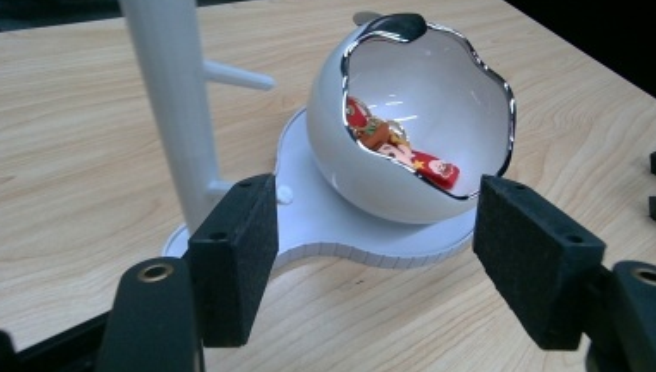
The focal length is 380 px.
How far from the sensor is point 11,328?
19.8 cm

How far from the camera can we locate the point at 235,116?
31.8cm

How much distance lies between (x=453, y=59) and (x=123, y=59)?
288 millimetres

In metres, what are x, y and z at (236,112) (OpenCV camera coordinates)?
(-0.078, -0.063, 0.321)

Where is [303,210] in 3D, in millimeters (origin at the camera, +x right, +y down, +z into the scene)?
(-16, 17, 252)

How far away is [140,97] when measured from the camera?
0.32 metres

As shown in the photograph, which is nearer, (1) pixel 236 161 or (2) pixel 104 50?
(1) pixel 236 161

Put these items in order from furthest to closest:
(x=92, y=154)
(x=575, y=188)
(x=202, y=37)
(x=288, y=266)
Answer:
(x=202, y=37)
(x=575, y=188)
(x=92, y=154)
(x=288, y=266)

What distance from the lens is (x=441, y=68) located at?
10.52 inches

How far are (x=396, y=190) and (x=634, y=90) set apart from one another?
0.44 meters

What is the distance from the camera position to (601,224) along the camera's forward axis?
301 millimetres

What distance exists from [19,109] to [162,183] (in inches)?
5.23

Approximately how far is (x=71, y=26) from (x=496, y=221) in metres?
0.43

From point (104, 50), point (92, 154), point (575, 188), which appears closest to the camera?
point (92, 154)

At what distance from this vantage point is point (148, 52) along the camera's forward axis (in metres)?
0.11

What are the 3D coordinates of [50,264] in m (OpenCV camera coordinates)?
(-0.160, 0.045, 0.221)

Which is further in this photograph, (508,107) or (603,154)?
(603,154)

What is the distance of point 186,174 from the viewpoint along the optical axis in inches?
6.21

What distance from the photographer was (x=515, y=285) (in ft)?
0.27

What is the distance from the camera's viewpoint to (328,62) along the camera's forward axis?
0.22 metres

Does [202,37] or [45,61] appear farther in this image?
[202,37]

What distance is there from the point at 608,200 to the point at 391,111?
0.703ft

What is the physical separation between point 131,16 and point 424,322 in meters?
0.21
